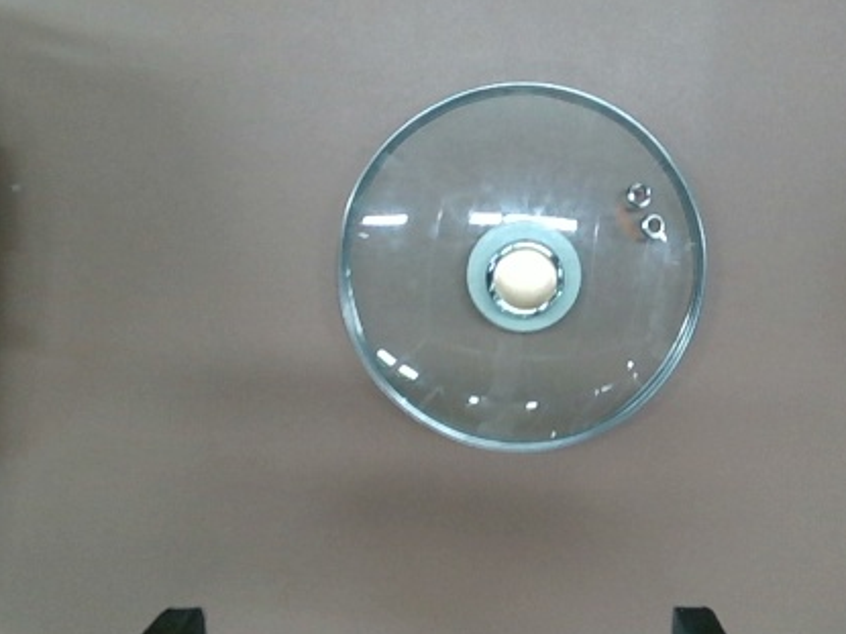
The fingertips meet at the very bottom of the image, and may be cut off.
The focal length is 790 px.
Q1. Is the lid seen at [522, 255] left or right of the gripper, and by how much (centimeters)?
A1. Right 3.0 centimeters

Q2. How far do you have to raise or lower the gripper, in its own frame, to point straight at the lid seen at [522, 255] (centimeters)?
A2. Up 7.7 centimeters

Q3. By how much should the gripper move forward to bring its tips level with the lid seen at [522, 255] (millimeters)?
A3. Around 355 millimeters

